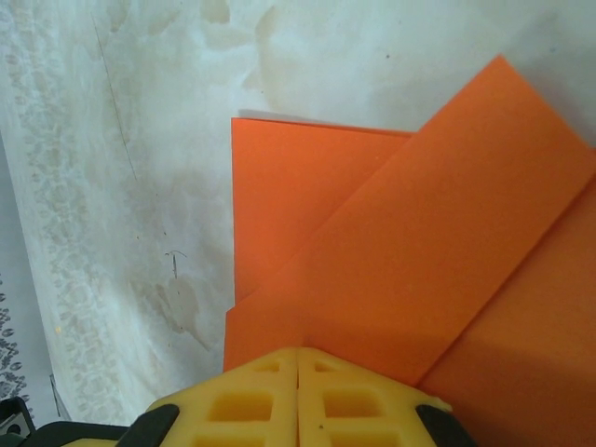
Question: What's the depth to the layered sheet seen at <419, 261>? I need it in cm. Roughly is fine. Format: JSON
Answer: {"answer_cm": 7}

Question: Say how far the spot at <438, 288> is from the spot at <245, 358>. I need it in cm. Roughly is fine. Format: JSON
Answer: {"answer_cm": 7}

Question: For the spot at <144, 293> and the spot at <269, 114>, whose distance to the camera is larger? Format: JSON
Answer: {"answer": "spot at <144, 293>"}

Question: Which object lies further away from the lens, the spot at <245, 358> or the spot at <348, 258>? Format: JSON
Answer: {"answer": "spot at <245, 358>"}

Question: Which is farther from the spot the photo was taken from, the spot at <438, 288> or the spot at <179, 359>? Format: JSON
Answer: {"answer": "spot at <179, 359>"}

Question: What is the true 3D distance from the spot at <436, 168> to the spot at <179, 359>? I need it in cm. Roughly is fine. Format: JSON
Answer: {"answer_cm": 14}

